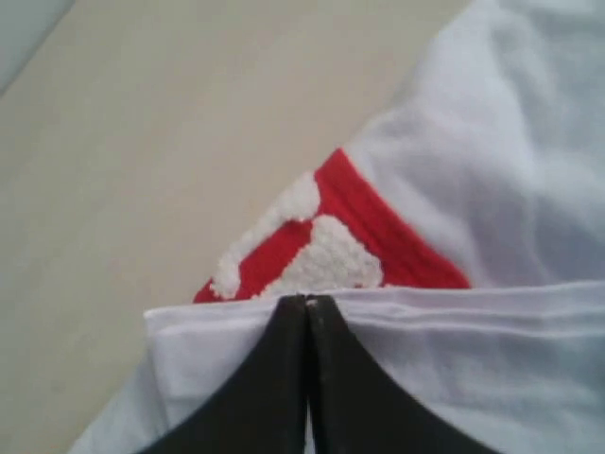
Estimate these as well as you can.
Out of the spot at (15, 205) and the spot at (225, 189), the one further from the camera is the spot at (15, 205).
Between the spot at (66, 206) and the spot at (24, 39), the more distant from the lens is the spot at (24, 39).
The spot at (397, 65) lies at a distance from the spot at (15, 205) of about 18 centimetres.
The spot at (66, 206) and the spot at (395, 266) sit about 15 centimetres from each other.
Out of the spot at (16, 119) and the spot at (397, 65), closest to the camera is the spot at (397, 65).
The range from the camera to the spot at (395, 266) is 12 centimetres.
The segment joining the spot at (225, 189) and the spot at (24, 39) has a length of 15 centimetres.
